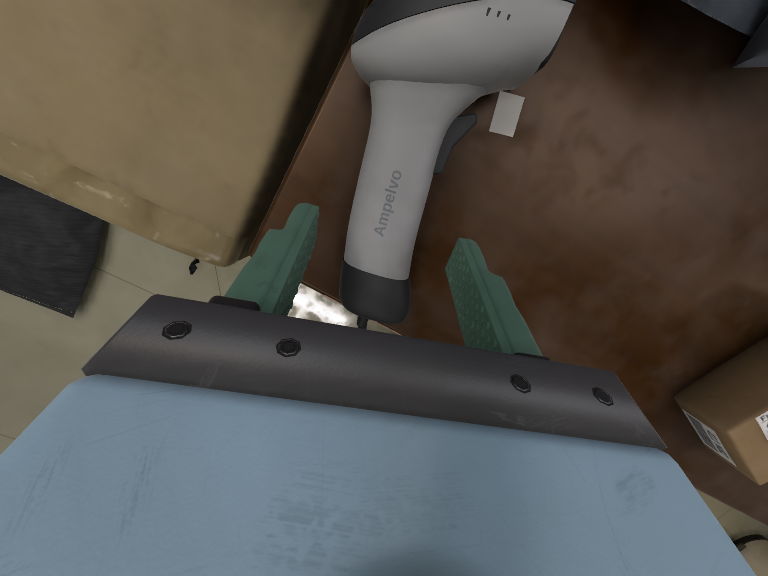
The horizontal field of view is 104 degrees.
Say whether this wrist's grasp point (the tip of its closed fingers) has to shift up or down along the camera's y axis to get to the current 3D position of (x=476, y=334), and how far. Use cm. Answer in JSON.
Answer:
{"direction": "down", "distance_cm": 4.2}

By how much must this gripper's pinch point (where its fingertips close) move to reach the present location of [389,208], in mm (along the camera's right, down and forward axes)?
(2, -18, 8)

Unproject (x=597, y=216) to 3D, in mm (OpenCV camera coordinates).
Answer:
(149, -50, 208)

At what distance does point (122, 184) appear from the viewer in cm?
18.2

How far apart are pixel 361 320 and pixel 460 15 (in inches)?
6.24

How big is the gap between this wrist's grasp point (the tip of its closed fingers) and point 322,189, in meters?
0.068

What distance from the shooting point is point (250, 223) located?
0.208 metres

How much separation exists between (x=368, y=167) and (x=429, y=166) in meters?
0.032

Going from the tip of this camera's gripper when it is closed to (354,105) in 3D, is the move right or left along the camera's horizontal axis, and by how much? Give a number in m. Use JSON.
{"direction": "left", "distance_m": 0.019}

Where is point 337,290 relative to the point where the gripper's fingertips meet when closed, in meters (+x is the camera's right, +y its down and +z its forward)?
(-0.034, 0.026, 0.062)

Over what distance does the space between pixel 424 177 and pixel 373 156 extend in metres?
0.028

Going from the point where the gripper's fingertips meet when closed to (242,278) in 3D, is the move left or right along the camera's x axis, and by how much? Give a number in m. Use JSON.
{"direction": "left", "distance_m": 0.044}

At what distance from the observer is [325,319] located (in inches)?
40.64

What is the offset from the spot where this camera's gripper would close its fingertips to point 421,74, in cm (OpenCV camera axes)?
(1.5, -6.8, -2.1)

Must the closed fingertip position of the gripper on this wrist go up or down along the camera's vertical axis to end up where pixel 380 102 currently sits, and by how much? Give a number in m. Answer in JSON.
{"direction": "up", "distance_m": 0.064}

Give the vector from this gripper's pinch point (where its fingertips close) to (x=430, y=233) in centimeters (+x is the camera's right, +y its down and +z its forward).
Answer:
(3.0, -1.3, 5.3)

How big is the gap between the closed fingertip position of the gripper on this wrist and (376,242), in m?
0.016

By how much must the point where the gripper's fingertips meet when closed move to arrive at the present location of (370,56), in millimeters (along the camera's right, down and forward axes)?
(-7, -77, -20)

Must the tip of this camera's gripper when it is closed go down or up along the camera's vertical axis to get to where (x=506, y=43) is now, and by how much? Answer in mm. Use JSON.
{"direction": "up", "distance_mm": 72}

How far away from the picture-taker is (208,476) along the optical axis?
4.0cm
